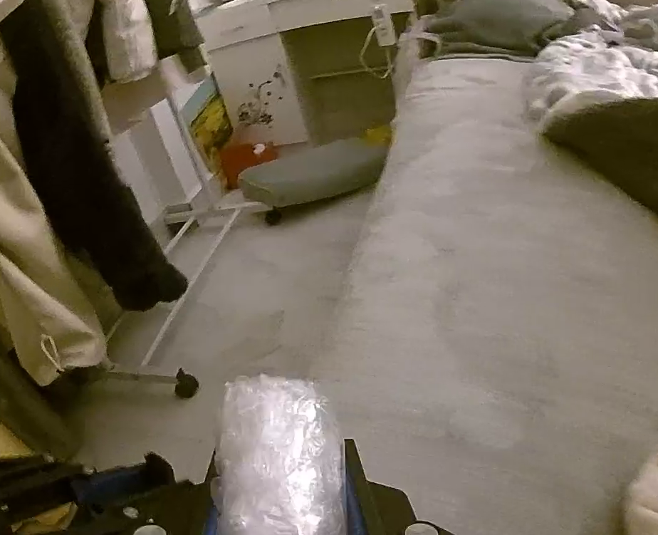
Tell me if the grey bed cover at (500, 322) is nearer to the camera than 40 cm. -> yep
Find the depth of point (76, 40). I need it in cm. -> 49.7 cm
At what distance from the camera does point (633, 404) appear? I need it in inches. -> 7.1 in
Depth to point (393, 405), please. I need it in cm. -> 22.4 cm
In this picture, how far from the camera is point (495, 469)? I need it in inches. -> 6.9 in
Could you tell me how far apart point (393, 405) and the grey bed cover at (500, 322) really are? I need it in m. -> 0.086 m
